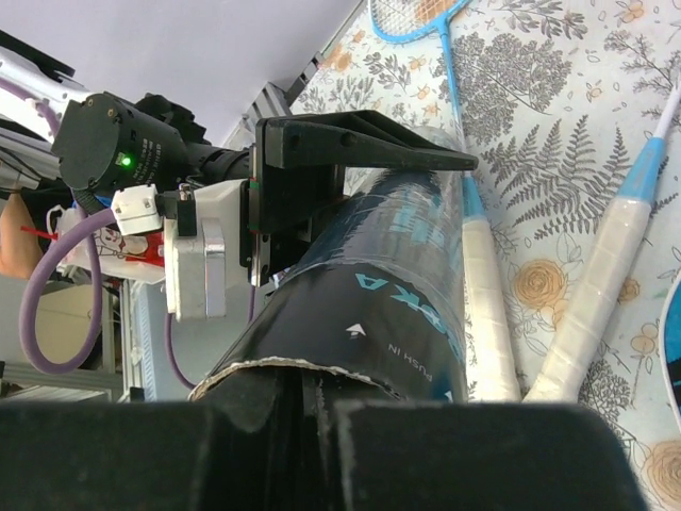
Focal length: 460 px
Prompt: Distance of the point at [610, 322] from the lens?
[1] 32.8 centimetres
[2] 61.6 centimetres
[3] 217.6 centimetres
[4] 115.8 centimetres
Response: 1

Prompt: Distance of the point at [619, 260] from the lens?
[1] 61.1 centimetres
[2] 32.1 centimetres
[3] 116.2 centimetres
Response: 2

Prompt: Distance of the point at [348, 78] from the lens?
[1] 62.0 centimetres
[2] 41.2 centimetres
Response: 1

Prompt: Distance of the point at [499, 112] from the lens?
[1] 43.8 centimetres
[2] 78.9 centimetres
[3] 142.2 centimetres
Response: 1

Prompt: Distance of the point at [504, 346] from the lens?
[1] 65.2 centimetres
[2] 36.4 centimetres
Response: 2

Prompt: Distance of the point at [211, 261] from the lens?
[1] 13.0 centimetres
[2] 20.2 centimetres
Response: 2

